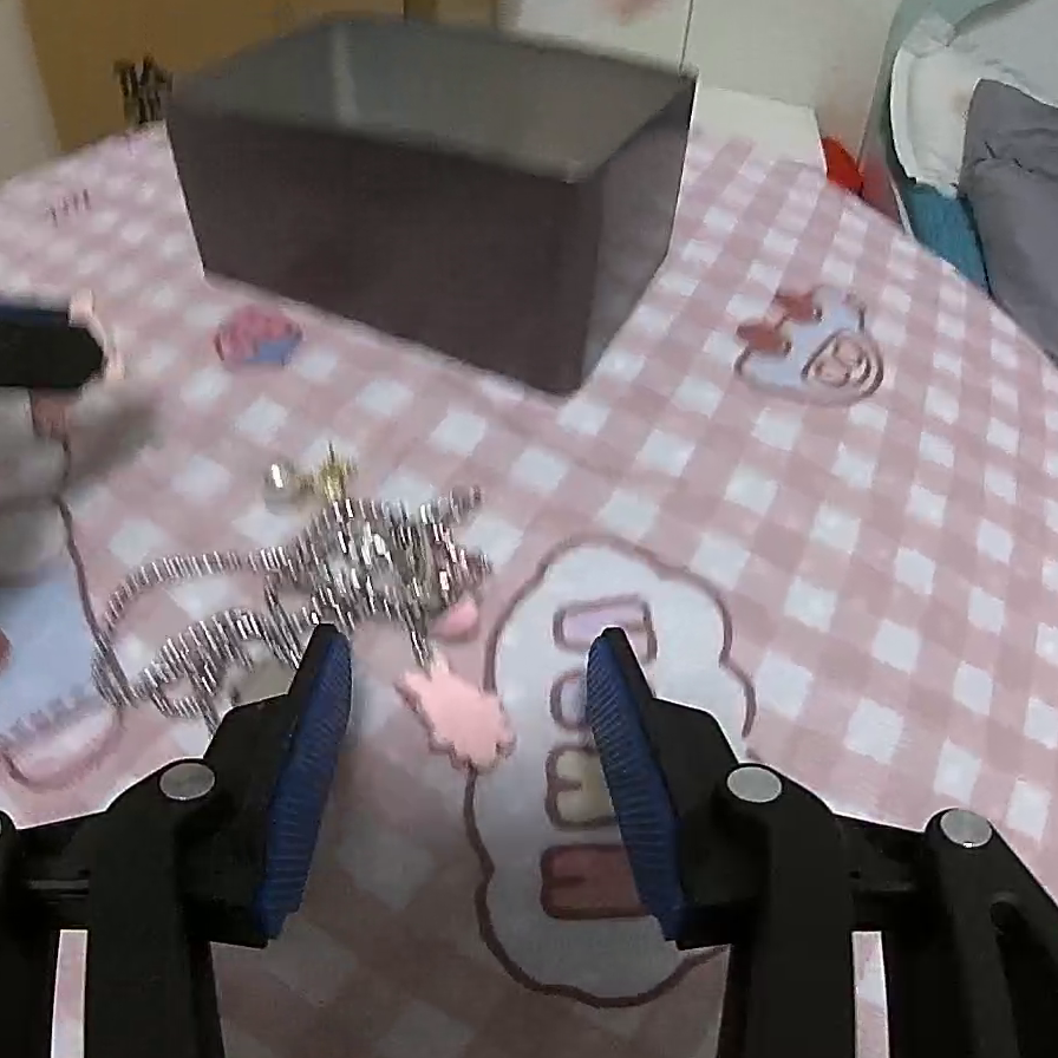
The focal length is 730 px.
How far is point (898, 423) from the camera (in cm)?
18.9
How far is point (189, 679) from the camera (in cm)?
14.3
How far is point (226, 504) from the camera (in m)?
0.173
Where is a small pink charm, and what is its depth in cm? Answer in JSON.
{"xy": [464, 720], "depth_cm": 13.8}
